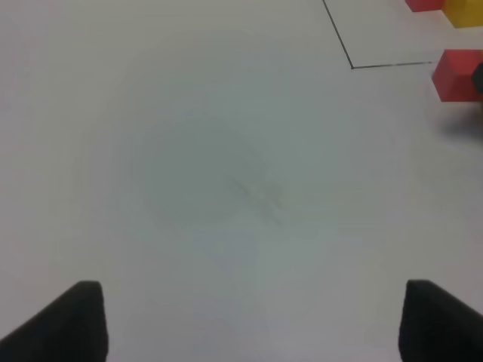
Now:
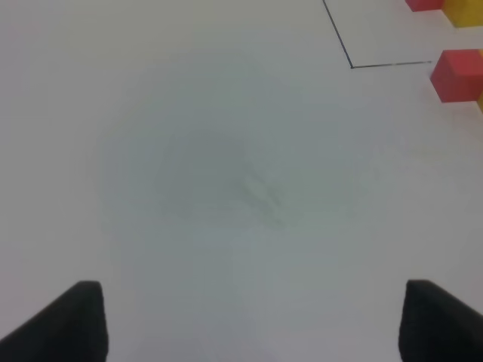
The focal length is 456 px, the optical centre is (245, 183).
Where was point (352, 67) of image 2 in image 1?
[353, 67]
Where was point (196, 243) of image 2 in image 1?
[196, 243]
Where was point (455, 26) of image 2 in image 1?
[455, 27]
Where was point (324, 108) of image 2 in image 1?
[324, 108]
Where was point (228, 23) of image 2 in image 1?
[228, 22]
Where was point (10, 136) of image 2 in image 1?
[9, 135]
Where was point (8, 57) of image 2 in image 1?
[8, 57]
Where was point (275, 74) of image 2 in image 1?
[275, 74]
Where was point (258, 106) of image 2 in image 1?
[258, 106]
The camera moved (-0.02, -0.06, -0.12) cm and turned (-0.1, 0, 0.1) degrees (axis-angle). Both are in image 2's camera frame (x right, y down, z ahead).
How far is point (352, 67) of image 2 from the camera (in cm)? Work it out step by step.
Same point in image 1: (353, 67)
Lens distortion: small
Without the rotation = (353, 67) rotated by (0.1, 0, -0.1) degrees = (353, 66)
Disparity in x = 353 - 352 = 1 px, too small to triangulate
Depth by eye: about 53.7 cm
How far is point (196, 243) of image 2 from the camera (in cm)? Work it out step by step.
Same point in image 1: (196, 243)
Lens distortion: small
Without the rotation = (196, 243) rotated by (0.1, 0, -0.1) degrees = (196, 242)
Disparity in y = 242 - 243 = -1 px, too small to triangulate
Depth by eye: about 38.6 cm
